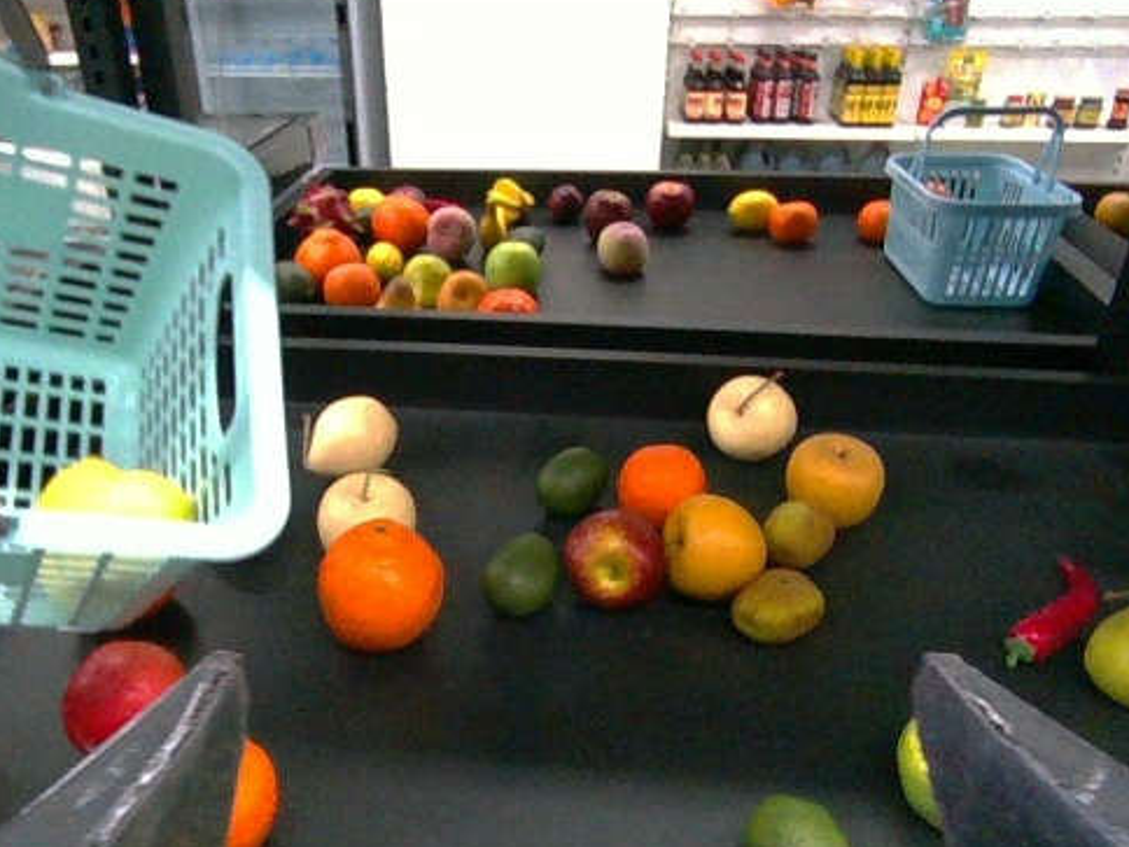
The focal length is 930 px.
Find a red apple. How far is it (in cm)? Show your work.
Location: (614, 554)
Opposite edges: (605, 511), (622, 610)
Size in the image = sqrt((622 - 605)^2 + (610 - 511)^2) = 100 px
Actual size: about 8.0 cm
Depth = focal length * actual size / size in the image = 930 * 8.0 / 100 = 74.4 cm
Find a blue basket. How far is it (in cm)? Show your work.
Location: (978, 225)
Opposite edges: (893, 204), (1082, 209)
Size in the image = sqrt((1082 - 893)^2 + (209 - 204)^2) = 189 px
Actual size: about 26.9 cm
Depth = focal length * actual size / size in the image = 930 * 26.9 / 189 = 132.4 cm
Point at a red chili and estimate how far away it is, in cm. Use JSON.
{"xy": [1057, 607], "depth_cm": 73.5}
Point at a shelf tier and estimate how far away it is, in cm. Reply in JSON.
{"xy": [521, 822], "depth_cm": 58.1}
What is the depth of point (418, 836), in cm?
57.1
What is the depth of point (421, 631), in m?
0.707
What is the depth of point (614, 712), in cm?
66.4
